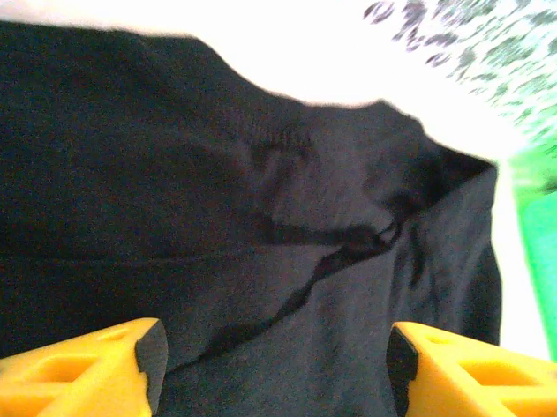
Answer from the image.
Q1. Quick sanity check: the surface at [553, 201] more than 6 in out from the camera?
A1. Yep.

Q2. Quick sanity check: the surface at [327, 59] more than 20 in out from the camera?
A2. Nope.

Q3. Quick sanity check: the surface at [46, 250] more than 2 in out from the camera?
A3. Yep.

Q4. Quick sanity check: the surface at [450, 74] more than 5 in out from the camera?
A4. Yep.

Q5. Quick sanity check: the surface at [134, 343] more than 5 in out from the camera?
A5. Nope.

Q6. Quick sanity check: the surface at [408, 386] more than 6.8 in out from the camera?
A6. Nope.

